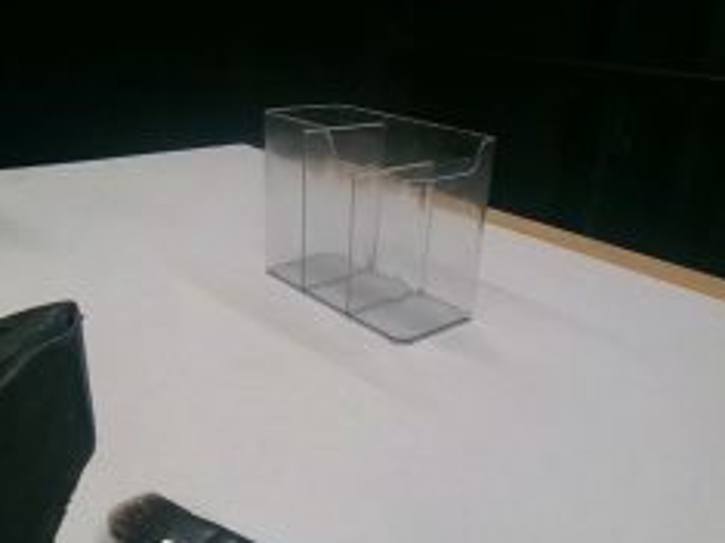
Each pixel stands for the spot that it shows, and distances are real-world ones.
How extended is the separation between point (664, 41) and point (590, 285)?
1751 millimetres

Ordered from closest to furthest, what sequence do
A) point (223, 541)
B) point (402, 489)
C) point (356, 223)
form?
point (223, 541) < point (402, 489) < point (356, 223)

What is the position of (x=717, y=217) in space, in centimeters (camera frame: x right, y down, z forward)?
(106.3, -16.2, 202.5)

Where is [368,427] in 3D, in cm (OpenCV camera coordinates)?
(0.2, 6.4, 27.6)

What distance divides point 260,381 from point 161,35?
1.018m

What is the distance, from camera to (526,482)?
0.249 meters

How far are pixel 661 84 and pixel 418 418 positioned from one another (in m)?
1.085

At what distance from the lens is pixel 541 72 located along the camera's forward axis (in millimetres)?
1332

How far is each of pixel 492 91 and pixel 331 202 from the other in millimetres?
1472

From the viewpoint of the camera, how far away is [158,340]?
0.336m

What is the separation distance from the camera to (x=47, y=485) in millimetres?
72

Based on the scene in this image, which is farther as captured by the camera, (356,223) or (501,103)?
(501,103)

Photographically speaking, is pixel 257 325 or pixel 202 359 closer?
pixel 202 359

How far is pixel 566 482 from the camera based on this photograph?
0.250 metres

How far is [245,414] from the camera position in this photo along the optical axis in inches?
11.03

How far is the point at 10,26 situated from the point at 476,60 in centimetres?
90.4

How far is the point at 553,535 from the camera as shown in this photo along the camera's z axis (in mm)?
224

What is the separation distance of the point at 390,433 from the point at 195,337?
12.4 centimetres

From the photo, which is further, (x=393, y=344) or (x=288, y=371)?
(x=393, y=344)

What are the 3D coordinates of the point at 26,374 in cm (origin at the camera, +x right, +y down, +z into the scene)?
(-3.5, 1.1, 6.8)

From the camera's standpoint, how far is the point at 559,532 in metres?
0.225

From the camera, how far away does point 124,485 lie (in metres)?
0.234

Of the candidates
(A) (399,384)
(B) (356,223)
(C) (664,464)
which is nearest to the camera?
(C) (664,464)
